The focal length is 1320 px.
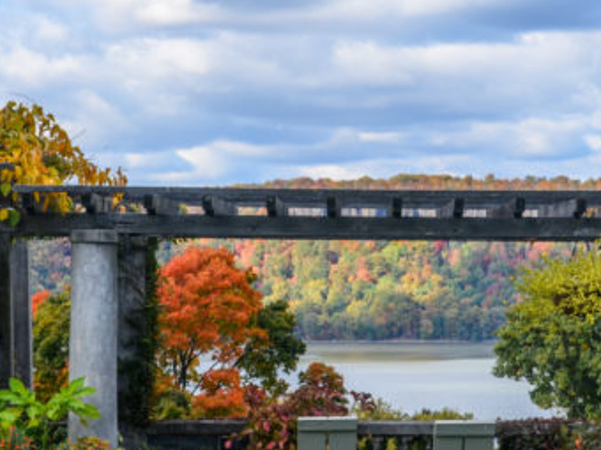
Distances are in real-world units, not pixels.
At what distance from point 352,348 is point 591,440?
1818cm

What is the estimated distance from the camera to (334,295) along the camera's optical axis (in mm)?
25245

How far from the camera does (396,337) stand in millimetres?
25263

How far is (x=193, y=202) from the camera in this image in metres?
9.23

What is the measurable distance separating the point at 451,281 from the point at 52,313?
10.2m

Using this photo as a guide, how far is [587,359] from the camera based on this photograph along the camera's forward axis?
826 inches

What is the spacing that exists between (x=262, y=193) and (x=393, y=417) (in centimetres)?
387

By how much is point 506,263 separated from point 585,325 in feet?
28.3

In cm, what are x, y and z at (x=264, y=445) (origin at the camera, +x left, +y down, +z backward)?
(27, 164, -995)

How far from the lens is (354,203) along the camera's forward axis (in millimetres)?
9191

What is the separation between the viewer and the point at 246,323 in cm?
1882

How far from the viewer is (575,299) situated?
15517mm

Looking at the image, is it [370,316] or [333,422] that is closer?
[333,422]

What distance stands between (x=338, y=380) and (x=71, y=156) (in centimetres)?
313

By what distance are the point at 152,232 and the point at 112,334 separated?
0.77m

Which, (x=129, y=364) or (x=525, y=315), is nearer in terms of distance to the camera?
(x=129, y=364)

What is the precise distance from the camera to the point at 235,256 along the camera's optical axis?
1920cm

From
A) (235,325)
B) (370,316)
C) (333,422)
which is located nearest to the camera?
(333,422)

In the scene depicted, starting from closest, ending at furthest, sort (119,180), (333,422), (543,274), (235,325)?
(333,422), (119,180), (543,274), (235,325)

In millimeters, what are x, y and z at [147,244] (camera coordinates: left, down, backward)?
(1371, 173, -12030)

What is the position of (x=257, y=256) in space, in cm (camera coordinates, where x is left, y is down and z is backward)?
(79, 58, -2442)

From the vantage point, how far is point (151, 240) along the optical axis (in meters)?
12.3
